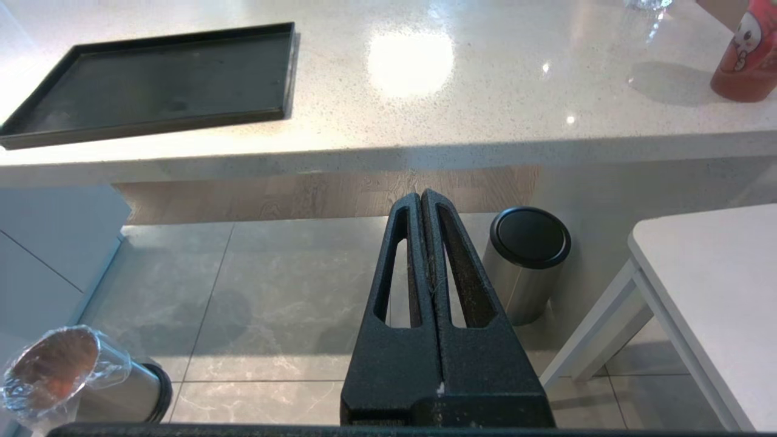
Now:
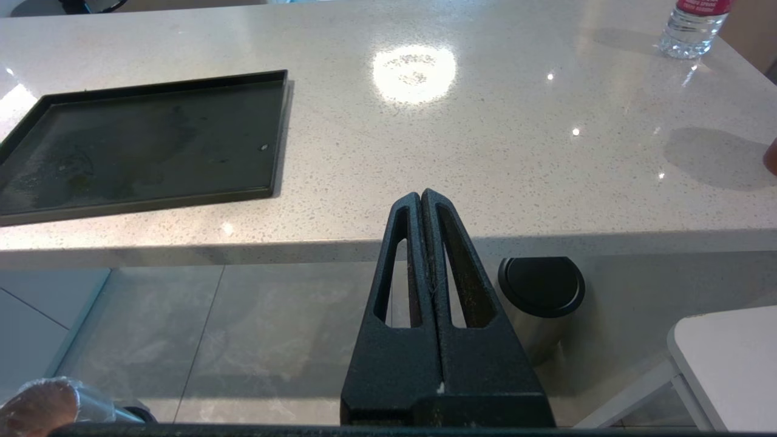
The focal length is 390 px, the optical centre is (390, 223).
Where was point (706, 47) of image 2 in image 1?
[671, 0]
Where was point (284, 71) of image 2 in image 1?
[291, 24]
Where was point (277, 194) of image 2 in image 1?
[288, 117]
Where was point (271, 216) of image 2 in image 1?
[284, 132]
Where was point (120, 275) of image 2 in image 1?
[130, 246]
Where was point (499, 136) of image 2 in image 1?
[482, 71]
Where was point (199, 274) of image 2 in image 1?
[205, 245]
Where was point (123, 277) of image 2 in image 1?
[133, 248]
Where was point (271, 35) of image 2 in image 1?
out of view
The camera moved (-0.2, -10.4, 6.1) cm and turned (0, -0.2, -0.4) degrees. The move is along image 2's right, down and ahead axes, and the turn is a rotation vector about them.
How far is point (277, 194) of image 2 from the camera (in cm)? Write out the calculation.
In image 1: (288, 117)
Lens distortion: small
With the camera's turn undone = (288, 117) rotated by (0, 0.2, 0.4) degrees = (290, 116)
Shift in y = 116 - 194 = -78 px
Pixels from centre = 116 - 223 = -107 px
Depth = (focal length × move down - pixels from centre × move ahead) / shift = (390 × (-10.4) - (-107) × 6.1) / (-78) = (-4056 - (-652.7)) / (-78) = -3403.3 / (-78) = 43.6 cm
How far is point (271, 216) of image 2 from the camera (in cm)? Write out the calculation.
In image 1: (284, 132)
Lens distortion: small
With the camera's turn undone = (284, 132) rotated by (0, 0.2, 0.4) degrees = (286, 131)
Shift in y = 131 - 216 = -85 px
Pixels from centre = 131 - 223 = -92 px
Depth = (focal length × move down - pixels from centre × move ahead) / shift = (390 × (-10.4) - (-92) × 6.1) / (-85) = (-4056 - (-561.2)) / (-85) = -3494.8 / (-85) = 41.1 cm
